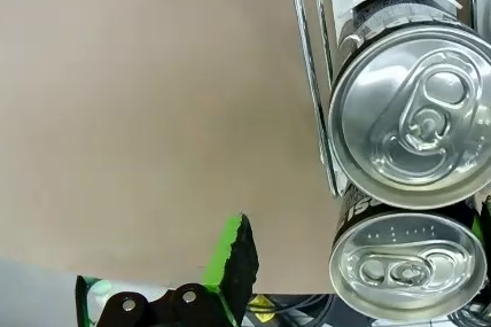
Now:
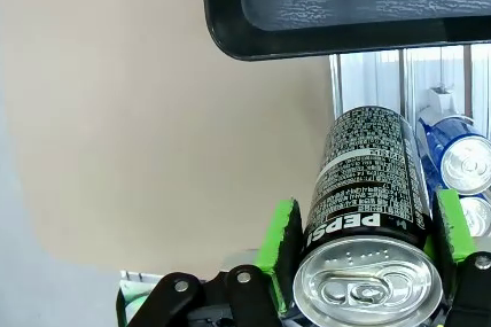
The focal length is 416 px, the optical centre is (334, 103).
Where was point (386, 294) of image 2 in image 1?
moved
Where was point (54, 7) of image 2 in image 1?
out of view
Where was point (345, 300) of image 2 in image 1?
moved
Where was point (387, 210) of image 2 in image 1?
moved
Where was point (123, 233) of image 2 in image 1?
[28, 221]
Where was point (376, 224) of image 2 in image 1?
moved
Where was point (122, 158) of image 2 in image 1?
out of view
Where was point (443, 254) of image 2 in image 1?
on the gripper
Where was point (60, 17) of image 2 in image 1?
out of view
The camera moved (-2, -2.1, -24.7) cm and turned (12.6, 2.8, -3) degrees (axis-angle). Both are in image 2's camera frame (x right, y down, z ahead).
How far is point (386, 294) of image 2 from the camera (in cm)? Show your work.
Match in image 1: it moved, so can't triangulate
Depth by eye ≈ 11.9 cm
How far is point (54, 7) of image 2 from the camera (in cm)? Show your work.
Match in image 1: out of view, so can't triangulate
Depth by eye ≈ 45.8 cm
